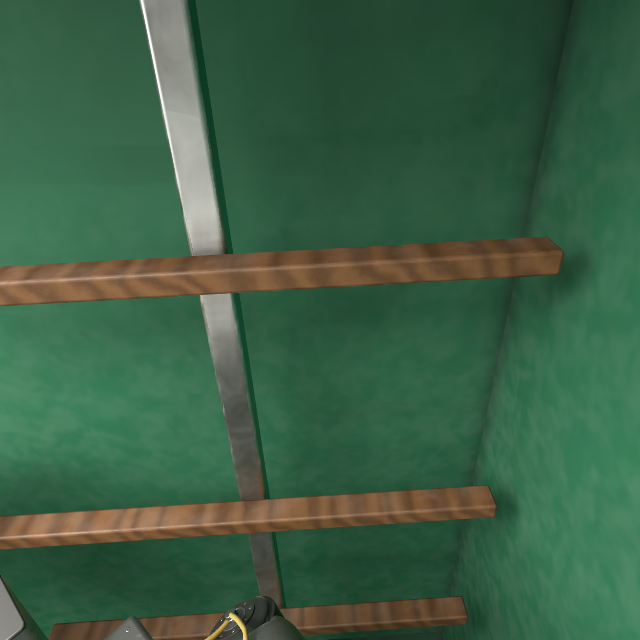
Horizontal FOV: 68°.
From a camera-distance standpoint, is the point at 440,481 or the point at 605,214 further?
the point at 440,481

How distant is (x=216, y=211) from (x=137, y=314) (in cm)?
36.5

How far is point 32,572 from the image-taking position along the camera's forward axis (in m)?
1.284

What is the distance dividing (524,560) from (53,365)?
96.6cm

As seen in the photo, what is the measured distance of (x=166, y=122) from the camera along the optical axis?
1.729 feet

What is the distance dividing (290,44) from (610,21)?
39.2 centimetres

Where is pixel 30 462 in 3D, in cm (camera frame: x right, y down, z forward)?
(-64.3, 31.7, 105.5)

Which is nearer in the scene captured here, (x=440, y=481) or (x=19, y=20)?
(x=19, y=20)

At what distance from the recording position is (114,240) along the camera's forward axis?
78.2 cm

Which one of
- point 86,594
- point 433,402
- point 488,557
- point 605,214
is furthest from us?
point 86,594

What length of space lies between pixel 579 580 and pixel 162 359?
78.4 centimetres

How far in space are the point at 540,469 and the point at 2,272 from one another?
0.855 m

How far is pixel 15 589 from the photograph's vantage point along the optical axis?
1.324 meters

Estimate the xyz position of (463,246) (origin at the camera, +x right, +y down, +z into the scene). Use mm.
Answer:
(182, -93, 602)

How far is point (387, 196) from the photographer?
0.764 metres

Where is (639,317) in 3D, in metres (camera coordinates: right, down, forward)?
(0.363, -0.003, 0.539)

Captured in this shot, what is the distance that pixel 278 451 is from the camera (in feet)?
3.519

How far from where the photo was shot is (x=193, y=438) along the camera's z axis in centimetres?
103.8

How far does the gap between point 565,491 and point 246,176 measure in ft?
2.256

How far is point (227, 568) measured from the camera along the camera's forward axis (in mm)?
1317

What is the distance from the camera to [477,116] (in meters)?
0.704

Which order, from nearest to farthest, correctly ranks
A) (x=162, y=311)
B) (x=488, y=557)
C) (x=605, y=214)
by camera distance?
(x=605, y=214) < (x=162, y=311) < (x=488, y=557)

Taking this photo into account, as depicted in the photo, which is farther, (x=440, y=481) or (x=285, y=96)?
(x=440, y=481)
